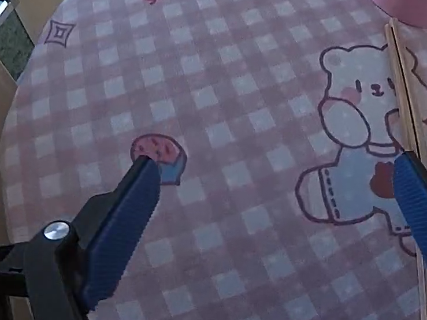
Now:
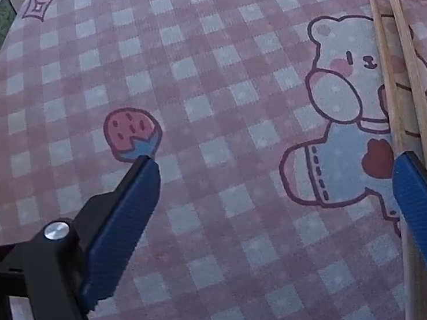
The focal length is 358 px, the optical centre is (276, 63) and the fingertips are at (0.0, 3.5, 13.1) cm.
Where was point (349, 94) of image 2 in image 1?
[358, 121]
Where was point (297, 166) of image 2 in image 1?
[311, 188]
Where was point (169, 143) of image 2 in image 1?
[193, 167]
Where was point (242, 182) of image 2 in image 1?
[262, 202]
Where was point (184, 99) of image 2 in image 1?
[205, 125]
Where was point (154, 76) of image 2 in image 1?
[177, 104]
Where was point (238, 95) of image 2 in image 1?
[257, 122]
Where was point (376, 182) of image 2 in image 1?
[383, 202]
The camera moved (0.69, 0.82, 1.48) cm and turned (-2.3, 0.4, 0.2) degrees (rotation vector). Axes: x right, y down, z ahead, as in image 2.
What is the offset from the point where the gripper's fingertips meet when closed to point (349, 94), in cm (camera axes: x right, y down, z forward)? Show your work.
In image 1: (358, 121)
Lens distortion: small
Without the rotation = (358, 121) rotated by (2.3, -0.4, -0.2) degrees = (355, 106)
Disparity in y = 106 - 94 = 12 px
Pixels from centre = 106 - 63 = 43 px
Depth = (focal length · move down - pixels from centre · move ahead) / disparity = (358 · 0.82 - 43 · 1.48) / 12 = (293.56 - 63.64) / 12 = 229.92 / 12 = 19.2 cm
Right of the camera = (x - centre x) · depth / focal length = (349 - 276) · 19.2 / 358 = 3.9 cm
Down from the camera = (y - centre y) · depth / focal length = (94 - 63) · 19.2 / 358 = 1.7 cm
From the fingertips = (right, down, depth) - fingertips = (3.9, 1.7, 19.2) - (0.0, 3.5, 13.1) = (3.9, -1.8, 6.1) cm
Between the fingers? no
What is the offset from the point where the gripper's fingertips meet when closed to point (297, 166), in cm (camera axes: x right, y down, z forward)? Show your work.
In image 1: (311, 188)
Lens distortion: too large to triangulate
Depth by eye ≈ 15.7 cm
Right of the camera ≈ 0.9 cm
Down from the camera ≈ 4.7 cm
From the fingertips = (right, down, depth) - fingertips = (0.9, 4.7, 15.7) - (0.0, 3.5, 13.1) = (0.9, 1.2, 2.6) cm
Between the fingers? no
